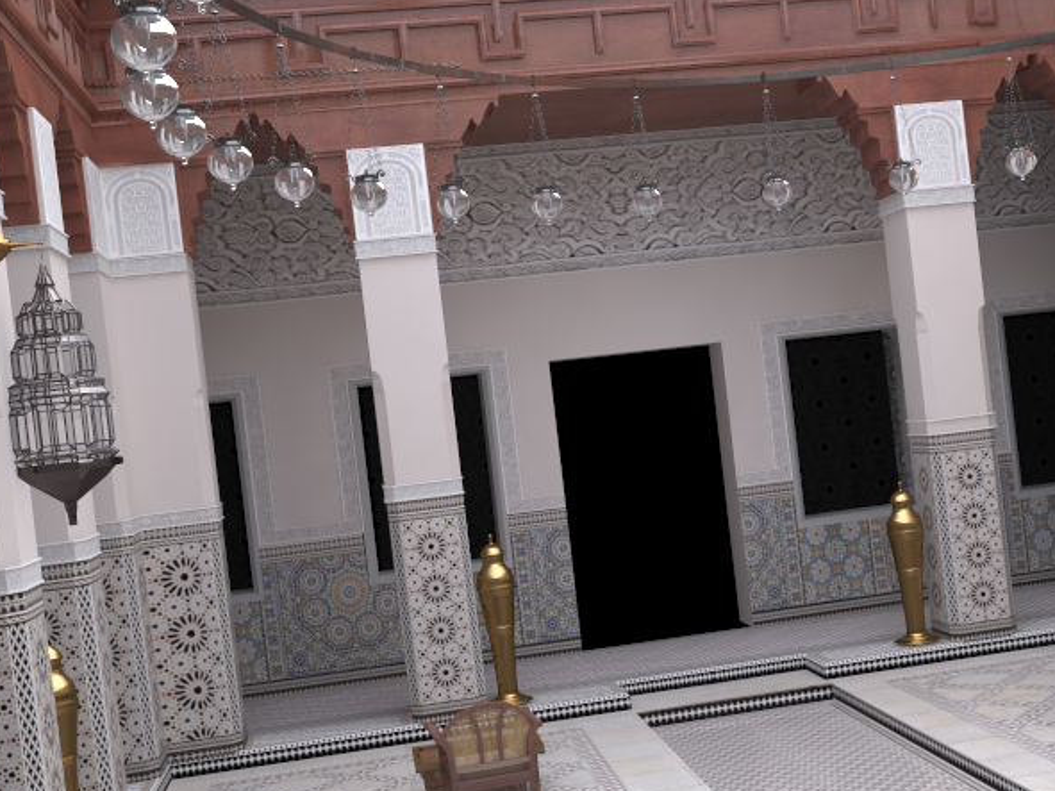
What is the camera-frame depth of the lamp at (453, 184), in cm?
371.4
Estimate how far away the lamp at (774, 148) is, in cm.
425.0
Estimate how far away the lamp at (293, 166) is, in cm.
314.2
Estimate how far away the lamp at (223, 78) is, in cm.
283.8
